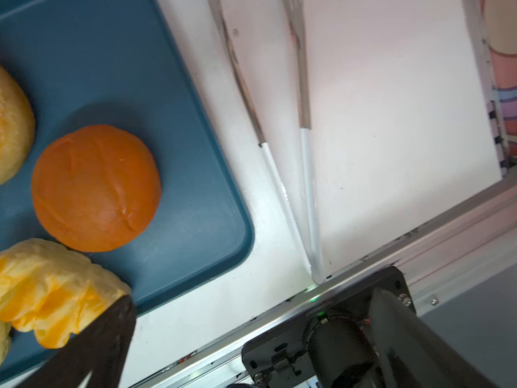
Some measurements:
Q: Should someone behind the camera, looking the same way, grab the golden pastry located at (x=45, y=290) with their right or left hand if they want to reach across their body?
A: right
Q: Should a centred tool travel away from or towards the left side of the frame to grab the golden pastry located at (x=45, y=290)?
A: towards
